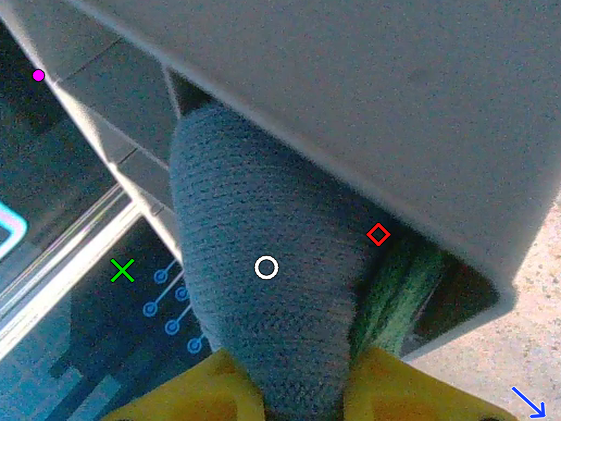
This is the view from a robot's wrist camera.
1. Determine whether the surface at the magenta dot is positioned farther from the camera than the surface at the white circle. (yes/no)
yes
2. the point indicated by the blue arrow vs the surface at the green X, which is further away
I'd go with the surface at the green X.
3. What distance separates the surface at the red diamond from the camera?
8.2 cm, roughly.
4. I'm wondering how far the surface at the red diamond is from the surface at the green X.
Around 53.7 cm.
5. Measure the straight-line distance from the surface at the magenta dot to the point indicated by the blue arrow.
49.6 cm
